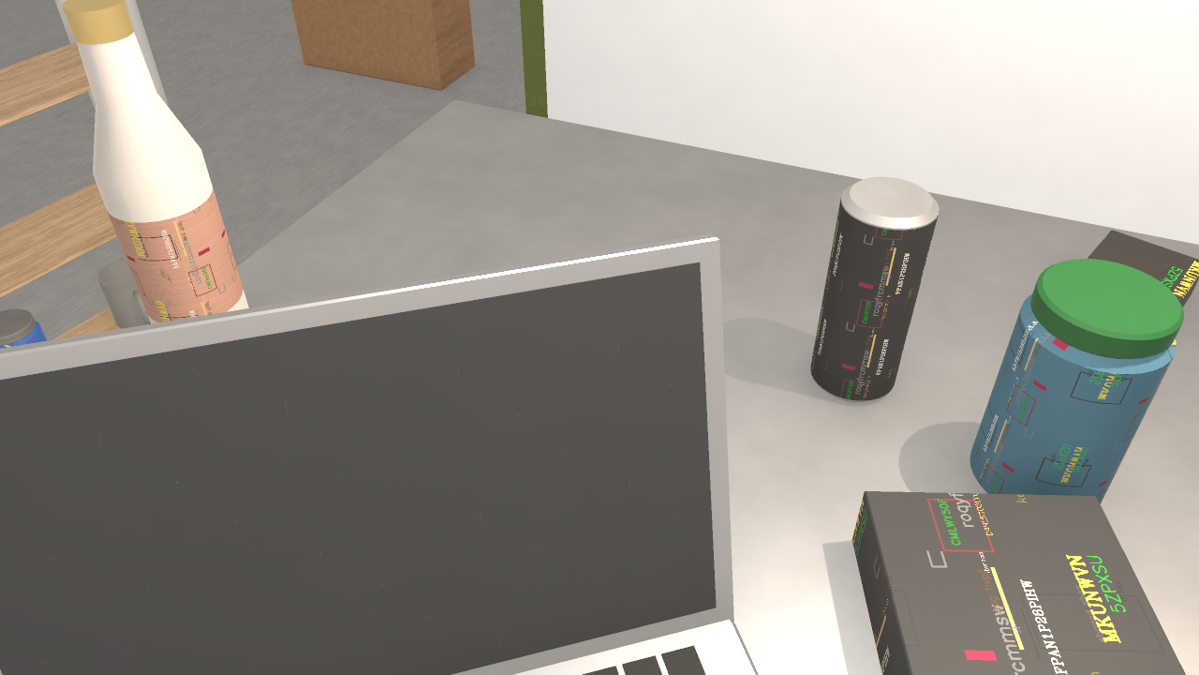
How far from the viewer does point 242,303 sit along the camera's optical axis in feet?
1.996

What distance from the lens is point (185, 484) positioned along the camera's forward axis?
354 mm

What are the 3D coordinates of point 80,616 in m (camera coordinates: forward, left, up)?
(0.361, 0.201, -0.108)

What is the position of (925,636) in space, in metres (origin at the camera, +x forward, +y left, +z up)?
(0.408, -0.143, -0.131)

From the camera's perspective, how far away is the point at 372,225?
74.8cm

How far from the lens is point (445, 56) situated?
9.099ft

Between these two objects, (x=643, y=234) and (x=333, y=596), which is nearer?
(x=333, y=596)

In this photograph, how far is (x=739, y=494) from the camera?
1.722ft

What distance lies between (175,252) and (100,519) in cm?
24.3

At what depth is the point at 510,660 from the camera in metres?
0.422

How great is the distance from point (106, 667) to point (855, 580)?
1.133 feet

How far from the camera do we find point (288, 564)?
376 mm

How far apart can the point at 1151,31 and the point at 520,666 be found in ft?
2.647

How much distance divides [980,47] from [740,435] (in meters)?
0.571

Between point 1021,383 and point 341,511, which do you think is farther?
point 1021,383

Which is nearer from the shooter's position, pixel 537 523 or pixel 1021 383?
pixel 537 523

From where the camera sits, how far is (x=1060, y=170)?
95.2 cm
